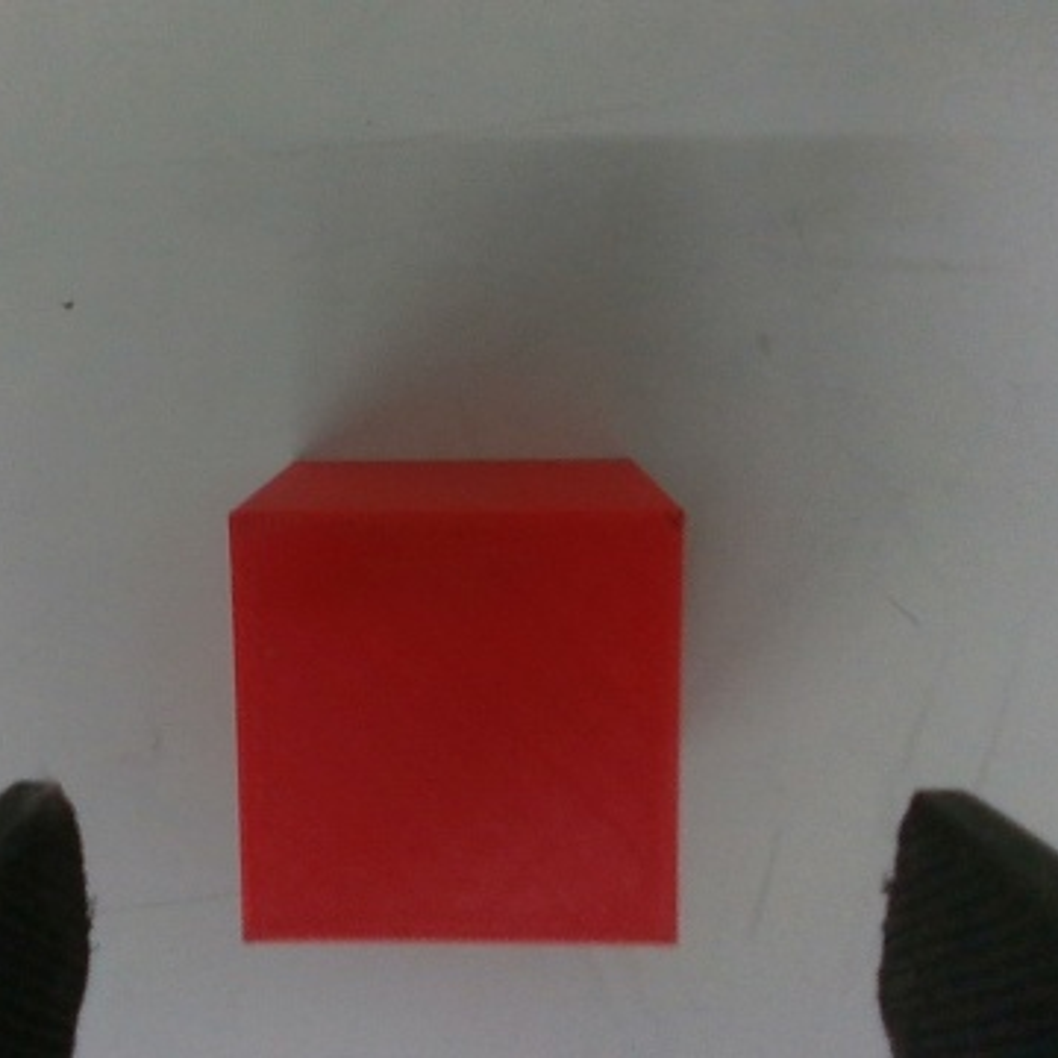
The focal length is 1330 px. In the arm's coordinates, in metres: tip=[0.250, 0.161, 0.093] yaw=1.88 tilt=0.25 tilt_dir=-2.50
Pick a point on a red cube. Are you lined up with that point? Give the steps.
Red cube: at (459, 700)
Going straight down, the gripper lands at: (498, 776)
Gap right in the image: about -0.004 m
Gap up in the image: about 0.008 m
Image right, in the arm's axes = (cos(yaw), sin(yaw)) = (cos(1.88), sin(1.88)) = (-0.304, 0.953)
Image up, in the arm's axes = (-sin(yaw), cos(yaw)) = (-0.953, -0.304)
Move = gap right * image right + gap up * image up = -0.004 * (-0.304, 0.953) + 0.008 * (-0.953, -0.304) = (-0.006, -0.006) m
Goal = tip + move = (0.250, 0.161) + (-0.006, -0.006) = (0.244, 0.155) m
Distance to move = sqrt((-0.006)^2 + (-0.006)^2) = 0.008 m
Lined up (within 0.02 m)? 0.008 < 0.02, so yes
